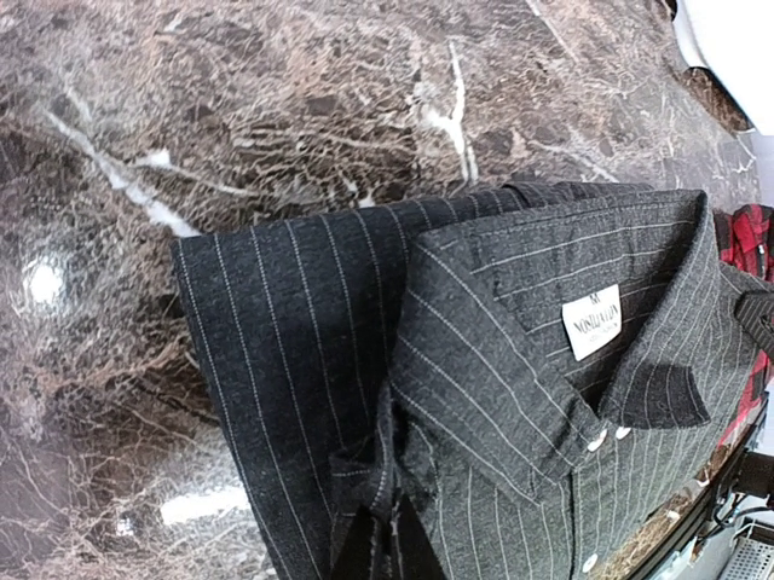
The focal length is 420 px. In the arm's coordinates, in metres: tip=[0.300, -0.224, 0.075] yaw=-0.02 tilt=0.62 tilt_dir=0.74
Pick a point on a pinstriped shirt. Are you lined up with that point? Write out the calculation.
Pinstriped shirt: at (533, 456)
Spot straight below the gripper: (340, 468)
Error right in the image ≈ 0.069 m
Error up in the image ≈ -0.008 m, after correcting for the viewing angle (in raw pixels, the point is above the landing spot)
Image right, in the arm's axes = (cos(yaw), sin(yaw)) = (cos(-0.02), sin(-0.02)) = (1.000, -0.020)
Image up, in the arm's axes = (-sin(yaw), cos(yaw)) = (0.020, 1.000)
Move = error right × image right + error up × image up = 0.069 × (1.000, -0.020) + (-0.008) × (0.020, 1.000) = (0.069, -0.009) m
New position = tip + move = (0.300, -0.224) + (0.069, -0.009) = (0.369, -0.233) m
Distance to move = √(0.069² + (-0.009)²) = 0.070 m
Lined up (within 0.02 m)? 0.070 ≥ 0.02, so no
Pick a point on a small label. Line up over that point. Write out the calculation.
Small label: at (593, 317)
Spot straight below the gripper: (340, 468)
Error right in the image ≈ 0.097 m
Error up in the image ≈ 0.042 m
Image right, in the arm's axes = (cos(yaw), sin(yaw)) = (cos(-0.02), sin(-0.02)) = (1.000, -0.020)
Image up, in the arm's axes = (-sin(yaw), cos(yaw)) = (0.020, 1.000)
Move = error right × image right + error up × image up = 0.097 × (1.000, -0.020) + 0.042 × (0.020, 1.000) = (0.098, 0.040) m
New position = tip + move = (0.300, -0.224) + (0.098, 0.040) = (0.398, -0.184) m
Distance to move = √(0.098² + 0.040²) = 0.106 m
Lined up already (within 0.02 m)? 0.106 ≥ 0.02, so no
